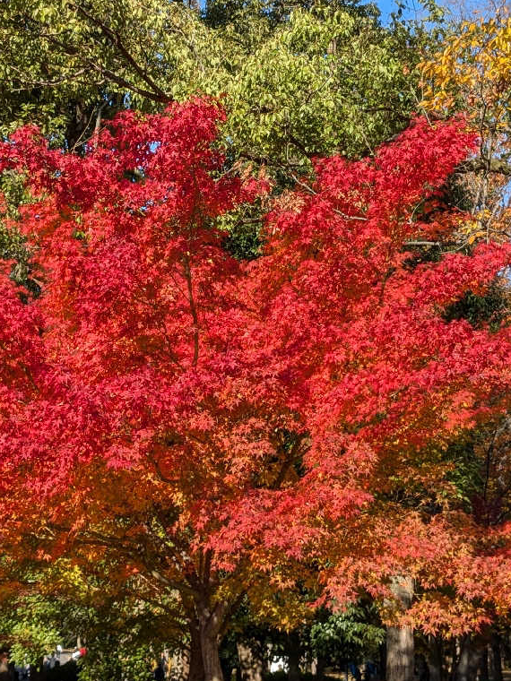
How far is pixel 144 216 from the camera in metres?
9.32

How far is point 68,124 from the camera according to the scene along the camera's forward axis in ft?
64.1

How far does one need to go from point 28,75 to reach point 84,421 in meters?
10.3

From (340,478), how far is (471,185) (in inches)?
239

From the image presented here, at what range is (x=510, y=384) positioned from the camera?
35.3 feet

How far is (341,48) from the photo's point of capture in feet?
50.8

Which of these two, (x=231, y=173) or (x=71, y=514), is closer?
(x=71, y=514)

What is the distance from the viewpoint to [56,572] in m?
11.2

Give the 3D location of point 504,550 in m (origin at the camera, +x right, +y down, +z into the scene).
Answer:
(3.13, 2.64, 11.40)

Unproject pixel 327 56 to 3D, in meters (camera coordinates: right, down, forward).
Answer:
(1.17, -4.61, 14.32)

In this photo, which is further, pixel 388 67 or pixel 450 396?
pixel 388 67

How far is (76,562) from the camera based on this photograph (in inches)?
427

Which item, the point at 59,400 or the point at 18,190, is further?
the point at 18,190

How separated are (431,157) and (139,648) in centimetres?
926

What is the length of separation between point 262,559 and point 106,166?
4.33 meters

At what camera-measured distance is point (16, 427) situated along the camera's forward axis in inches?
324

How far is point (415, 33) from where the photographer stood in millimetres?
16124

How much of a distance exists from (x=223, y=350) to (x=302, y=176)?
6.06 metres

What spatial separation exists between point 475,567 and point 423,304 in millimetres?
3454

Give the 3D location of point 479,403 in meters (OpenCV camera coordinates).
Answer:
(3.53, 0.99, 14.20)

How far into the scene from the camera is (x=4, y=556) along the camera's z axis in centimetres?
1134
